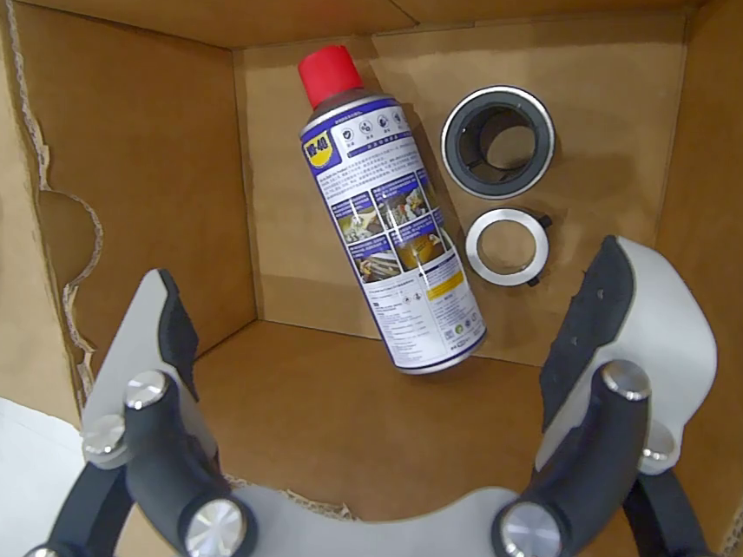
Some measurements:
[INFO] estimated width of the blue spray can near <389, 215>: 2.3 in
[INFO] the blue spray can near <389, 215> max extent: 7.7 in
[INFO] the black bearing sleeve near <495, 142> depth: 10.1 in
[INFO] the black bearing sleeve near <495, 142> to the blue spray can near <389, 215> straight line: 3.4 in
